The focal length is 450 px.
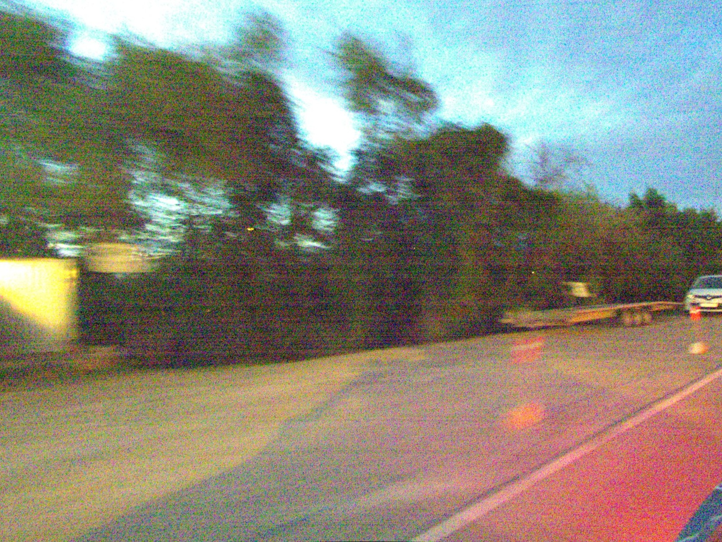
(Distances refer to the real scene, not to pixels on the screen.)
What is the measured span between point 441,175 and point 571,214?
22.2ft

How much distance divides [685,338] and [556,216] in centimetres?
481

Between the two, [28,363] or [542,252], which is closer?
[28,363]

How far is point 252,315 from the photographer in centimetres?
1142

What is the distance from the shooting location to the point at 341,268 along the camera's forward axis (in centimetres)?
1508

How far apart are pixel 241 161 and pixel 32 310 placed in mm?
6604

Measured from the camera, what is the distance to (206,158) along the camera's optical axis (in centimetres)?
750

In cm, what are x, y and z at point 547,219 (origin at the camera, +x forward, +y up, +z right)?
(1379, 153, 579)

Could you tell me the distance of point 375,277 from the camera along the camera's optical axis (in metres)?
13.8

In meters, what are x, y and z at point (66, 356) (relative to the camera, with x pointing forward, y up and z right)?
(10.54, -1.89, -6.81)

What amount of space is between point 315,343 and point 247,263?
2.79 m

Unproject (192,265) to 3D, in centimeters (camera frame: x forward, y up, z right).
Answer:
(1194, 13, -444)

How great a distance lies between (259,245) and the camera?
1118 cm

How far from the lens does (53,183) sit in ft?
24.0

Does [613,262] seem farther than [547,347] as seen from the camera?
Yes

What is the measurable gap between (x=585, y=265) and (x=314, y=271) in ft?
40.0

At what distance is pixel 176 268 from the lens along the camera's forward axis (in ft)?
38.8

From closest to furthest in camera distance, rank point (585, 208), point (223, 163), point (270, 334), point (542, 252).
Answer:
1. point (223, 163)
2. point (270, 334)
3. point (542, 252)
4. point (585, 208)

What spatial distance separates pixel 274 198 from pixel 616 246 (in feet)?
47.0

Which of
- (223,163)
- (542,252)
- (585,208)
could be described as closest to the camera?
(223,163)

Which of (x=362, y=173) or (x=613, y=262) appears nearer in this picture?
(x=362, y=173)

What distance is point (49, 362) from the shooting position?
990 centimetres

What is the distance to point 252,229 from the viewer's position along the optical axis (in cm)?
1077
